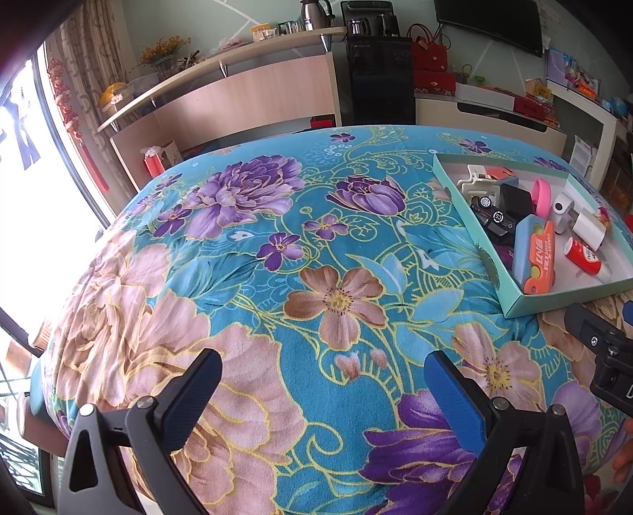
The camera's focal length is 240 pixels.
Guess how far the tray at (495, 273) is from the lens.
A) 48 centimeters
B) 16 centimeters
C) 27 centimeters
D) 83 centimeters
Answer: B)
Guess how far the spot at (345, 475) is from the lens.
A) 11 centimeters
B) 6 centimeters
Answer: A)
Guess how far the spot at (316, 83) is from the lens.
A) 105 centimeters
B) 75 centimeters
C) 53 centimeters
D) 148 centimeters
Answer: A)
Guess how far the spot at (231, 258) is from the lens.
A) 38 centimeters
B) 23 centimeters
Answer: B)
